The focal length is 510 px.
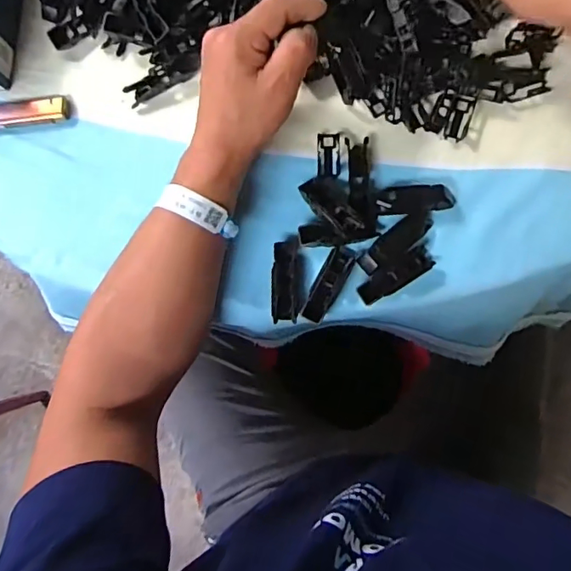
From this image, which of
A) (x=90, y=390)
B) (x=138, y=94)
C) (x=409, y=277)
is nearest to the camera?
(x=90, y=390)

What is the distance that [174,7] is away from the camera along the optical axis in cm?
46.3

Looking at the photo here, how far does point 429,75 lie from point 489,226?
141mm

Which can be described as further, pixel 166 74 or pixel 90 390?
pixel 166 74

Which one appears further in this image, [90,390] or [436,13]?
[436,13]

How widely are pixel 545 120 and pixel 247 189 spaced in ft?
0.86

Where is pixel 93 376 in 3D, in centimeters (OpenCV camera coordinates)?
(-13.9, 6.6, 36.9)

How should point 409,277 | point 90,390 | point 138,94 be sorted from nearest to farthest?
point 90,390 < point 409,277 < point 138,94

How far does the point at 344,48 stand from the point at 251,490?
0.51 m

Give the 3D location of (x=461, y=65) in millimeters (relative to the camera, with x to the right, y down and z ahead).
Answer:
(153, -192, 442)

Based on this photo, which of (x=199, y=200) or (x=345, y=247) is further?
(x=345, y=247)

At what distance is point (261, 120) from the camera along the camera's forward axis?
1.233ft

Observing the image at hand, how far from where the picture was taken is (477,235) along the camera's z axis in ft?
1.42

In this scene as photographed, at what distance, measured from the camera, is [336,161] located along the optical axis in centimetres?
44.5

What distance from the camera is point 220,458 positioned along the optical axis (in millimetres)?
693

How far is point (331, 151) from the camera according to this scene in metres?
0.45

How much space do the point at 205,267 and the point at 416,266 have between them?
0.17m

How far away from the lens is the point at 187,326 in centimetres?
39.4

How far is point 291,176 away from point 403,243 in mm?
111

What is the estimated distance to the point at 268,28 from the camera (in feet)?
1.20

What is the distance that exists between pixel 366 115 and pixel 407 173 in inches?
2.50

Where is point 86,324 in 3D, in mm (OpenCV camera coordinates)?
(-150, 29, 384)

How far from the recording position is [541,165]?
1.413 feet
